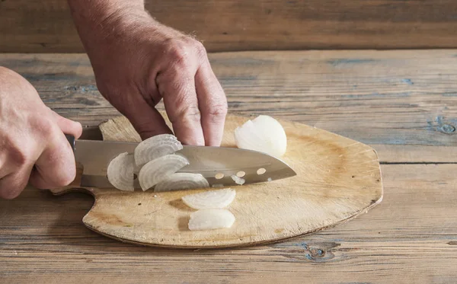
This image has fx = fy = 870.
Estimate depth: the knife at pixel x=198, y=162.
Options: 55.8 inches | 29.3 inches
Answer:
29.3 inches
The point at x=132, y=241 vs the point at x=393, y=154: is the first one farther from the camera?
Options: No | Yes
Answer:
No
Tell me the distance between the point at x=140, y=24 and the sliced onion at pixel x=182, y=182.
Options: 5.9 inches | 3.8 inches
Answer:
5.9 inches
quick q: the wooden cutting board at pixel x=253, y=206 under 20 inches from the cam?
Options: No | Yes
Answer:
No
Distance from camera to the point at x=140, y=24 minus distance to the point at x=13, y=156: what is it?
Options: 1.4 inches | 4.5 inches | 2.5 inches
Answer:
4.5 inches
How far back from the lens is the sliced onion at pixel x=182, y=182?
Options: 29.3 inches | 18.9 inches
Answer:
29.3 inches
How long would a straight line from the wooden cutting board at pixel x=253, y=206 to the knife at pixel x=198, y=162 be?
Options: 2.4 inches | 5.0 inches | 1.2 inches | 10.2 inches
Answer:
2.4 inches
